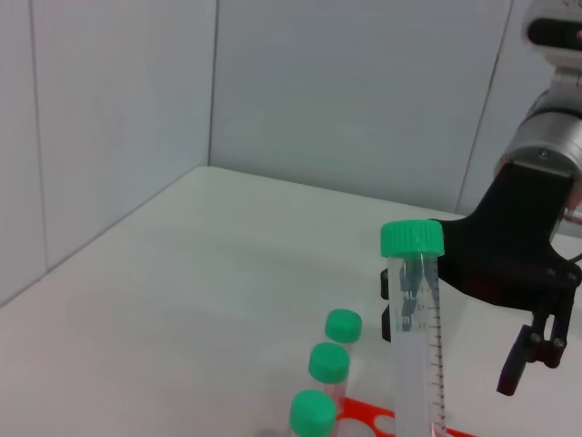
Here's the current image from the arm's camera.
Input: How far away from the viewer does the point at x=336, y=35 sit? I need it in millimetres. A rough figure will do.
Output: Close to 749 mm.
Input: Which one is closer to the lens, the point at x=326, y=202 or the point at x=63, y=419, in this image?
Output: Pretty sure it's the point at x=63, y=419.
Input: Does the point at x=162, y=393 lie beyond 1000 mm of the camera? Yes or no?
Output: no
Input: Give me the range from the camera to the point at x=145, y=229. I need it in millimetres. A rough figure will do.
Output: That's 630 mm.
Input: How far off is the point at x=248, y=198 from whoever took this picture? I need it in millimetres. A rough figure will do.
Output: Close to 755 mm.
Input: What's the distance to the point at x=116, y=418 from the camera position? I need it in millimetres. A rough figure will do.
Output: Depth: 378 mm.
